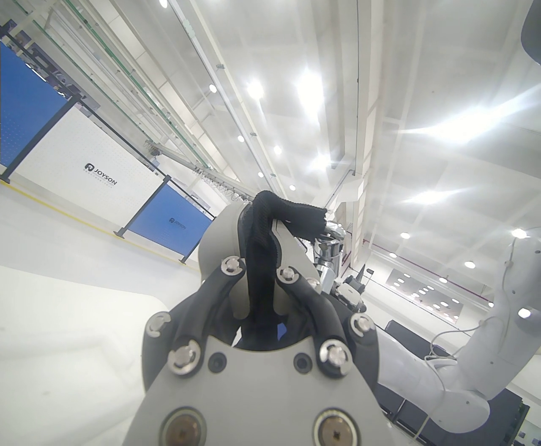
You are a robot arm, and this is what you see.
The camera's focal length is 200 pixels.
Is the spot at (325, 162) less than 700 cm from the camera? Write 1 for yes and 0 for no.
1
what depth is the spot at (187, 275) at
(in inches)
Roughly 142 in from the viewpoint.
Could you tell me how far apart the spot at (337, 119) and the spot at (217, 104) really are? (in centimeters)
approx 287 cm
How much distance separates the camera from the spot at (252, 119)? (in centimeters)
Estimated at 452 cm.
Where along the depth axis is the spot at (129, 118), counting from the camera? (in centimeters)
The spot at (129, 118) sits about 527 cm away.
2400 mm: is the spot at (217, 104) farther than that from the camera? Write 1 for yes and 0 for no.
1
